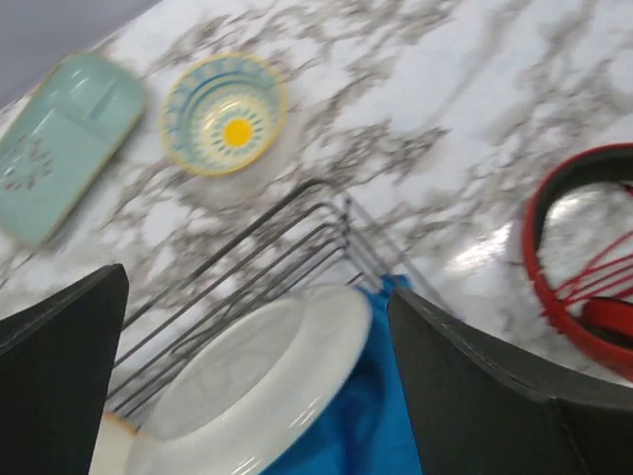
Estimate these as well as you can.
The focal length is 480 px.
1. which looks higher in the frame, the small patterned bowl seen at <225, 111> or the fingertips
The small patterned bowl seen at <225, 111>.
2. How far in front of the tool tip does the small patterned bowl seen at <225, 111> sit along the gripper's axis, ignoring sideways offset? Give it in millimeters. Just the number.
334
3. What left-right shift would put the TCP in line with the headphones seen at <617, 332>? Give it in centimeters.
24.8 to the right
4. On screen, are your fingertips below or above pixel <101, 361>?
Above.
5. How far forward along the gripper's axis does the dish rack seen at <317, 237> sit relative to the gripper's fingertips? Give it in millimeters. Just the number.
209
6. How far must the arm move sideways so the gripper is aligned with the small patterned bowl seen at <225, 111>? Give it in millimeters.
43 to the left
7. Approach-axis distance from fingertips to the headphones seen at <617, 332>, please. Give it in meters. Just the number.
0.081
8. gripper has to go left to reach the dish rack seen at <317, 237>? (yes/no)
No.
